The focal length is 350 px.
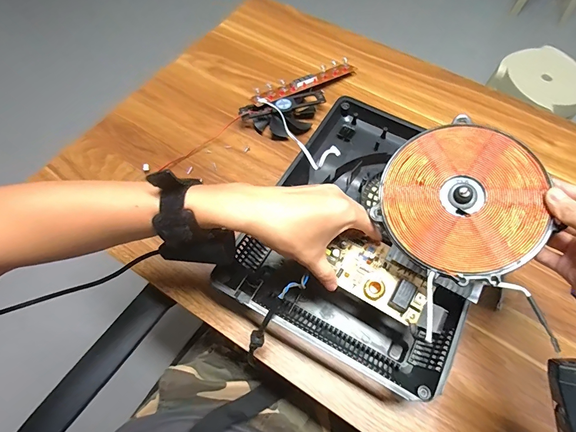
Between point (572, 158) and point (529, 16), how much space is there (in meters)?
2.040

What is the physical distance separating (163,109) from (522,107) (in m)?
0.613

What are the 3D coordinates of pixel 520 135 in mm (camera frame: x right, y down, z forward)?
(388, -135, 550)

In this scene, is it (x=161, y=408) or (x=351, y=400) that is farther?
(x=161, y=408)

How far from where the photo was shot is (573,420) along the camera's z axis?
235 mm

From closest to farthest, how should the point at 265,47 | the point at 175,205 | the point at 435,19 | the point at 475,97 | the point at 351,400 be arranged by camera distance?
the point at 175,205 → the point at 351,400 → the point at 475,97 → the point at 265,47 → the point at 435,19

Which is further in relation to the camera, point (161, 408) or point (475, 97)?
point (475, 97)

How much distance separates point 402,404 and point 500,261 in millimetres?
203

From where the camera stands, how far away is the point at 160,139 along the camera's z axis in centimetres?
56.3

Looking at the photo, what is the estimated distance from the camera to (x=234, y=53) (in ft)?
2.229

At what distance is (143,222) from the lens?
0.992ft

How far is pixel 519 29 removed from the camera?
6.413 feet

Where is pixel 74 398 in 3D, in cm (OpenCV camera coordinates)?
(-28.4, 24.3, 48.3)

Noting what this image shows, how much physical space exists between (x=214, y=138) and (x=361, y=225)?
317mm

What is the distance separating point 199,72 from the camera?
640 millimetres

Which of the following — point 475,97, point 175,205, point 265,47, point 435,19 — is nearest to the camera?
point 175,205

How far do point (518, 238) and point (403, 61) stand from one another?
45.4cm

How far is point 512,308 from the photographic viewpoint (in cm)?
41.6

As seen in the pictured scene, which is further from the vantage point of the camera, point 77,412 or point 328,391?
point 77,412

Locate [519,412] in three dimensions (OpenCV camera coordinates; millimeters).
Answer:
(260, 221, 371)

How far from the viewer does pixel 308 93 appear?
588 mm

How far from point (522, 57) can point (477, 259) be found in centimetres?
109.8

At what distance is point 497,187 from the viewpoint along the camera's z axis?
32.2 cm
